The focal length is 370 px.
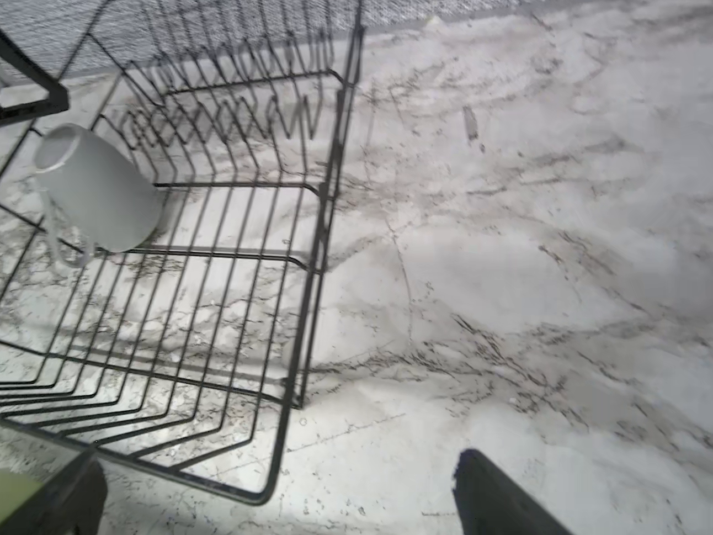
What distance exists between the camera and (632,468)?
26.2 cm

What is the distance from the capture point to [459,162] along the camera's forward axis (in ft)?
1.249

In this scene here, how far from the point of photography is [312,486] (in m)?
0.267

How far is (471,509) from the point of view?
0.100 meters

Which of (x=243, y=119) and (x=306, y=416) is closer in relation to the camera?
(x=306, y=416)

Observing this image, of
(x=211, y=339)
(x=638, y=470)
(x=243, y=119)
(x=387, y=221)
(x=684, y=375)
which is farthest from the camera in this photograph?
(x=243, y=119)

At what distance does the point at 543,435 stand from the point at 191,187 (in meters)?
0.398

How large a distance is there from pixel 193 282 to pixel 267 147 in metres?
0.177

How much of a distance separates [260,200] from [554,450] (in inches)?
12.41

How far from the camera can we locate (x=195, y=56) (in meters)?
0.526

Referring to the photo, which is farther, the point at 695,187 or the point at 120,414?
the point at 695,187

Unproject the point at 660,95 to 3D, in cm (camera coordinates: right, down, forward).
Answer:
(25.7, -14.0, 38.7)

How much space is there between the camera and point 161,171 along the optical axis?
44.0 centimetres

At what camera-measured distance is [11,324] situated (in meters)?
0.359

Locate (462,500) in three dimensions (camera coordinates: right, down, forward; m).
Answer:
(0.026, 0.056, 0.103)

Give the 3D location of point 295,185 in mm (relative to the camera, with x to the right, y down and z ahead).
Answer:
(-68, -82, 393)

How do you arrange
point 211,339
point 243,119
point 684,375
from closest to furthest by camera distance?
point 684,375, point 211,339, point 243,119

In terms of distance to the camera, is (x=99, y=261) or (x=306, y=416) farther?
(x=99, y=261)

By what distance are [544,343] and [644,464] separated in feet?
0.256

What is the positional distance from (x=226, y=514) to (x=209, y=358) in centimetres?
11.4

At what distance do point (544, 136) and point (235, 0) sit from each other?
1.319 ft

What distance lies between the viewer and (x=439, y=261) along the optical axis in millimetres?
337

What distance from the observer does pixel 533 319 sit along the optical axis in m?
0.308
